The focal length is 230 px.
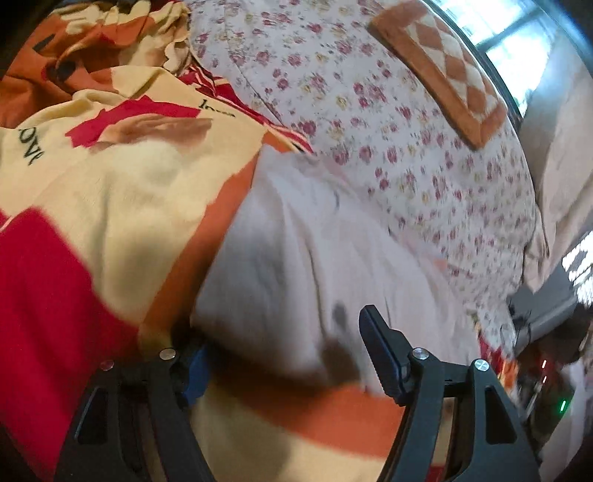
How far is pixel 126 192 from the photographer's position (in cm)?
9.2

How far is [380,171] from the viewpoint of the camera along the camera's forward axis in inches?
15.52

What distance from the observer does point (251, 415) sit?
0.289 ft

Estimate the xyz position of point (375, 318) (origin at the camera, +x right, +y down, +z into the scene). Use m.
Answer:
(0.037, 0.033, 0.099)

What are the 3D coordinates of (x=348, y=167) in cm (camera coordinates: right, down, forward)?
(9.4, -14.7, 38.8)

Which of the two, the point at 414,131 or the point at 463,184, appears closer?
the point at 414,131

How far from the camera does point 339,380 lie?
4.80 inches

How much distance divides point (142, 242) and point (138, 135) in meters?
0.121

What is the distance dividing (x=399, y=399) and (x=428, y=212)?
1.548 ft

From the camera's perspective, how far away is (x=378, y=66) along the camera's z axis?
327mm

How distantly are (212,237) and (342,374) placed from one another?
4.45 inches

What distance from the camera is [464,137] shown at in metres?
0.387

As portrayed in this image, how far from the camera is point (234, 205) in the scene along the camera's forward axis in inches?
6.12

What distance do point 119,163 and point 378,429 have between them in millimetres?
246

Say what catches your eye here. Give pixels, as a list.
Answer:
- orange checked cushion (445,74)
- bright window (519,56)

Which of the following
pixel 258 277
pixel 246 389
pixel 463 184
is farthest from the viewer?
pixel 463 184

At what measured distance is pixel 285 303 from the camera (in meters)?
0.115

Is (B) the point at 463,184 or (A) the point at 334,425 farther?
(B) the point at 463,184
